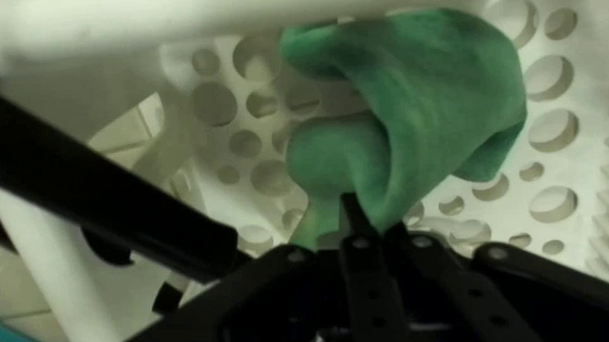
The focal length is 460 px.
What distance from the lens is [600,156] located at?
0.773 ft

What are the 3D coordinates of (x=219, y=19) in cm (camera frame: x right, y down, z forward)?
(-2.1, -3.8, 11.4)

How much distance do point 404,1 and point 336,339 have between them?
0.258ft

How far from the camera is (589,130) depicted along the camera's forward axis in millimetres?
230

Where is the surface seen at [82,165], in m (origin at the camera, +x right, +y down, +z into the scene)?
(-0.069, -0.002, 0.140)

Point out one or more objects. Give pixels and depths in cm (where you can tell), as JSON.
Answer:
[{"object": "rack", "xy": [194, 1], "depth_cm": 11.1}, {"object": "green cloth", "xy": [445, 89]}, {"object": "long black utensil", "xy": [69, 158], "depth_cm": 13.7}]

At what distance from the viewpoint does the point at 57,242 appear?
6.06 inches

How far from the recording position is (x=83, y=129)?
0.166m

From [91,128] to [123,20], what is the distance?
7.0 cm

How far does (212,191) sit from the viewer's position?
26.5cm

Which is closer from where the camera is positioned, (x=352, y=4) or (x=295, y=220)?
(x=352, y=4)

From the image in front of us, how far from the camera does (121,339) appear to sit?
0.606 ft

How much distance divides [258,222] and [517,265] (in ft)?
0.576

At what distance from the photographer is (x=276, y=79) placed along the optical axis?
23.0 cm

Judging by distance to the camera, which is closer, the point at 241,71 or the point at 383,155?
the point at 383,155

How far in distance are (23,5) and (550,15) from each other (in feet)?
0.672

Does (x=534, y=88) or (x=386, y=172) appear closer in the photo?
(x=386, y=172)

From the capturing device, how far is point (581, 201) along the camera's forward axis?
25.0 centimetres
